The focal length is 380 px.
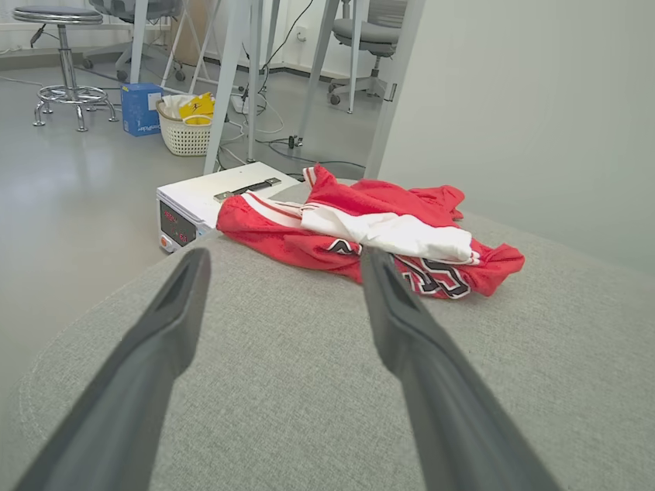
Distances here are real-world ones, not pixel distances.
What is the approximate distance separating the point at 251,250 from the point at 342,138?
165.5 cm

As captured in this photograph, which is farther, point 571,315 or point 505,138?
point 505,138

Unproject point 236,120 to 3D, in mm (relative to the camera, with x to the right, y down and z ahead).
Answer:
(-466, -642, 1865)

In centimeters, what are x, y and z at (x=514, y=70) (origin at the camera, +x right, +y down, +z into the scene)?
(29.8, -28.4, 64.3)

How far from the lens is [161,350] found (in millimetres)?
70

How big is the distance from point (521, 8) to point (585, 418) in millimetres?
597

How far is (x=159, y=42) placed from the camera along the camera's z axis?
257.0 cm

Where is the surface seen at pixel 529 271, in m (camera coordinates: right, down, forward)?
(0.199, 0.026, 0.409)

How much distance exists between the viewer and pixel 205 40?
2.154 meters

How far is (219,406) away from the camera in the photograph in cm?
23.4

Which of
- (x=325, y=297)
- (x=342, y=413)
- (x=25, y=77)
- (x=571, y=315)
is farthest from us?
(x=25, y=77)

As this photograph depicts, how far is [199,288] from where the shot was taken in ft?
0.295

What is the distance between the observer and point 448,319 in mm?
325

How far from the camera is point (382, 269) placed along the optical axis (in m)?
0.096

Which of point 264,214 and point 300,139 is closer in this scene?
point 264,214

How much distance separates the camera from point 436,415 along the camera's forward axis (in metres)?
0.066

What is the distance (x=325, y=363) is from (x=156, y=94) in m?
1.552

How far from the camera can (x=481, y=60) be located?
0.660 m

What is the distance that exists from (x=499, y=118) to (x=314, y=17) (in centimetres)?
260.0

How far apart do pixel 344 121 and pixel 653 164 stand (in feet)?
5.618

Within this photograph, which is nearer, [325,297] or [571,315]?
[325,297]

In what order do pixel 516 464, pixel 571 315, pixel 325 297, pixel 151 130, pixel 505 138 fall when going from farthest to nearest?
pixel 151 130 → pixel 505 138 → pixel 571 315 → pixel 325 297 → pixel 516 464

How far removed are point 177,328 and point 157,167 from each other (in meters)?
1.402
